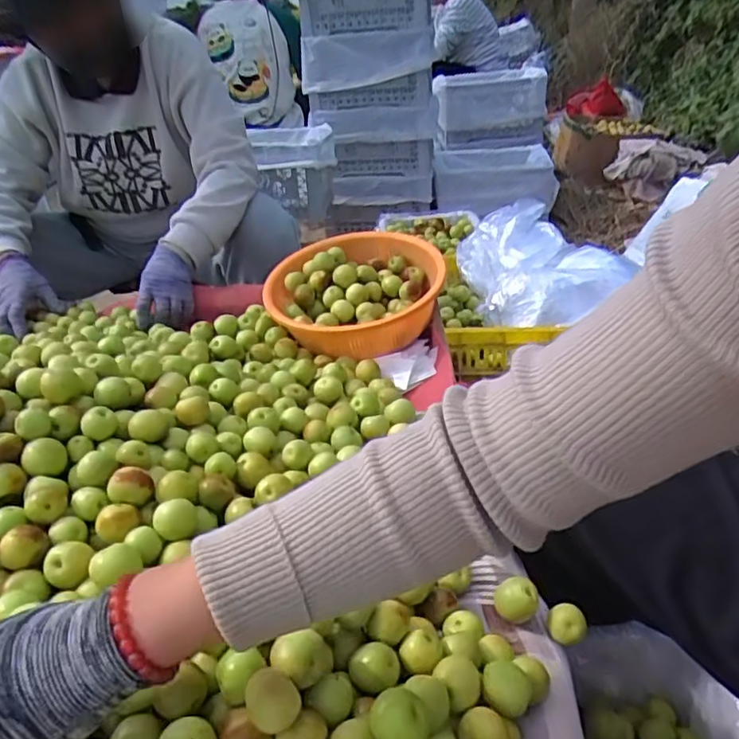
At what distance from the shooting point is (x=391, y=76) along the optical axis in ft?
6.469

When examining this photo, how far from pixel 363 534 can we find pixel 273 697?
0.128 m

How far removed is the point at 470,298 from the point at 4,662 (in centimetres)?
113.3

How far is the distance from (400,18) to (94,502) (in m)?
1.641

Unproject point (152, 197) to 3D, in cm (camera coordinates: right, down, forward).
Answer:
(-47.7, -37.8, 132.4)

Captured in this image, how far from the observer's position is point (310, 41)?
6.039 ft

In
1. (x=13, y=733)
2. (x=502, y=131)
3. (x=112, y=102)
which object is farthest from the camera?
(x=502, y=131)

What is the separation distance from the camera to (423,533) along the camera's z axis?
0.321 meters

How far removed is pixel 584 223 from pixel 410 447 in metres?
2.137

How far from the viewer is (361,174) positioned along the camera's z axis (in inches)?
86.86

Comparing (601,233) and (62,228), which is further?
(601,233)

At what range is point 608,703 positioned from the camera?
0.654 metres

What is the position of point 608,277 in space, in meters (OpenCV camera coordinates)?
(0.445, -0.172, 1.123)

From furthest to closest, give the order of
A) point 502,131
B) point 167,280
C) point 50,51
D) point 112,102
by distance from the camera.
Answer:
1. point 502,131
2. point 112,102
3. point 50,51
4. point 167,280

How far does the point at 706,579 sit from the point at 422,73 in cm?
187.5

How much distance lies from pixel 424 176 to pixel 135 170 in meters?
1.246

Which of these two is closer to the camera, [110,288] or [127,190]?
[127,190]

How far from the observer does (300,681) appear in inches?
14.96

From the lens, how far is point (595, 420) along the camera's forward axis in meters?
0.297

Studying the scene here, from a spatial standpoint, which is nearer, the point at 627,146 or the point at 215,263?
the point at 215,263

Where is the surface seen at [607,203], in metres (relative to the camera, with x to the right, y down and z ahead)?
(0.919, -0.642, 2.327)

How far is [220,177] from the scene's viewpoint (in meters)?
1.132

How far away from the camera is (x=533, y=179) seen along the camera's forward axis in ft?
7.146
